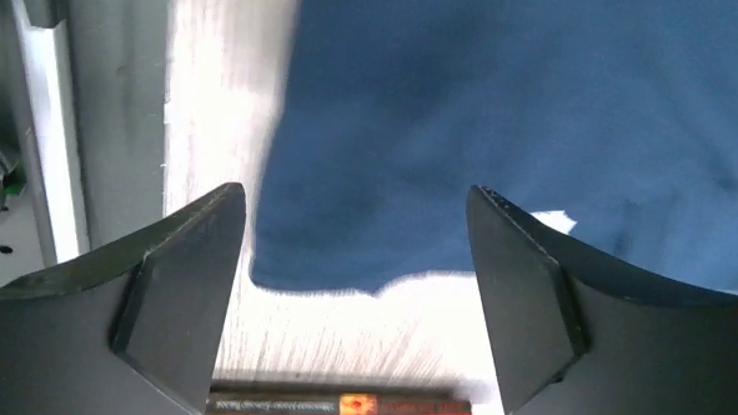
| the navy shirt at pixel (523, 61) sideways correction | 66mm right |
| the navy shirt at pixel (523, 61) depth along approach from the gripper tips | 63mm |
